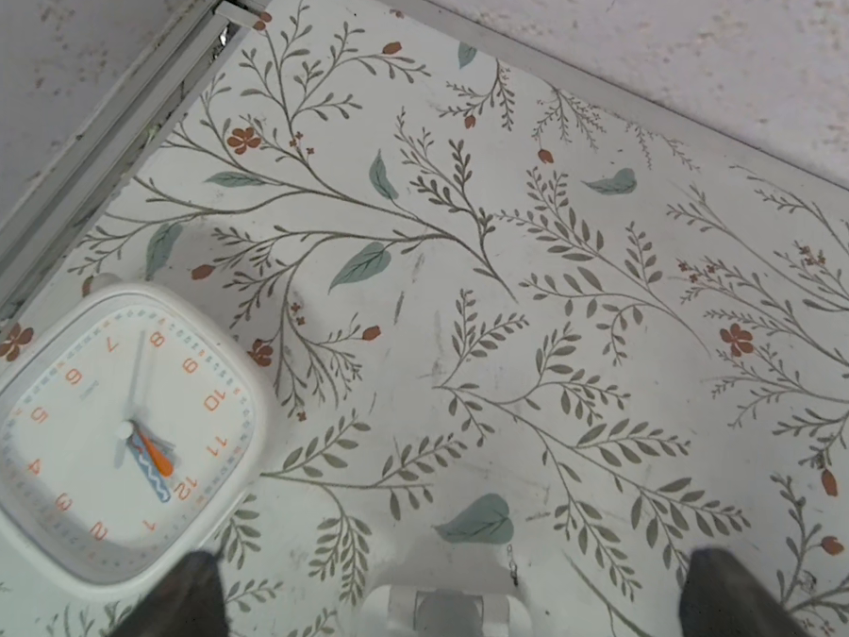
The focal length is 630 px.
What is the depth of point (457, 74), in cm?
34.7
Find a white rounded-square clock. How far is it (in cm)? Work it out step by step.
Location: (116, 437)
Opposite edges: (31, 350), (212, 532)
Size in pixels = sqrt((212 - 31)^2 + (532 - 350)^2) = 257 px
Real size ≈ 9.2 cm
Depth = focal length * real size / size in pixels = 630 * 9.2 / 257 = 22.6 cm
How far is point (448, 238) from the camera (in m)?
0.307
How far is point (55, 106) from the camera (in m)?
0.349
